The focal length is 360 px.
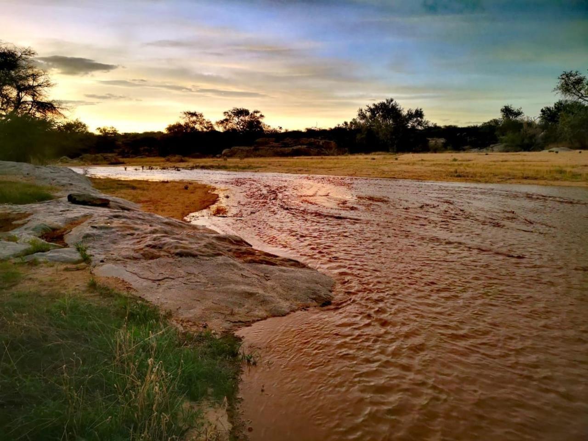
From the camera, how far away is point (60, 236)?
6.35m

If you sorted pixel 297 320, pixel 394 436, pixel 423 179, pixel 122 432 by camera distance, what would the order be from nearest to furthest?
pixel 122 432, pixel 394 436, pixel 297 320, pixel 423 179

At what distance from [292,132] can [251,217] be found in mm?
60781

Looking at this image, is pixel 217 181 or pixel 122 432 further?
pixel 217 181

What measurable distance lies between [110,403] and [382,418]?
86.5 inches

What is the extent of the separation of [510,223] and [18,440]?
1132cm

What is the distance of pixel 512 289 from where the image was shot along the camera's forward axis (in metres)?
5.78

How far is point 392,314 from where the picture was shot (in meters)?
5.00

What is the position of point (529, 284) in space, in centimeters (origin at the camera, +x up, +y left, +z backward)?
(-105, -387, -598)

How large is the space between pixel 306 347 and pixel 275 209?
9.57 m

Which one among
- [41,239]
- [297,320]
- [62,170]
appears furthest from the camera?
[62,170]

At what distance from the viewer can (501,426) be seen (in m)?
3.05

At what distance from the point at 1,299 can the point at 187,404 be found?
2.15 m

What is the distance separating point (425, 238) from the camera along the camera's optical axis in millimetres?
9023

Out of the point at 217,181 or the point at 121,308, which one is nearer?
the point at 121,308

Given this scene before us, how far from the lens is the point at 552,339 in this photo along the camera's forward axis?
4336 millimetres

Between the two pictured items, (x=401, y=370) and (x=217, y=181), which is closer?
(x=401, y=370)

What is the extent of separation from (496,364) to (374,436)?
70.1 inches

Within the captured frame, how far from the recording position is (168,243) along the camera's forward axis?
6145 millimetres

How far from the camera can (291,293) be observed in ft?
18.4

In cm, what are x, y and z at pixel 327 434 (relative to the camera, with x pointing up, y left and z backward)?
(-176, -28, -300)

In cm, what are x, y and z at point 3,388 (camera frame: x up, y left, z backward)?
(-113, 196, -246)

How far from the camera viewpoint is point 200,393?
314 centimetres
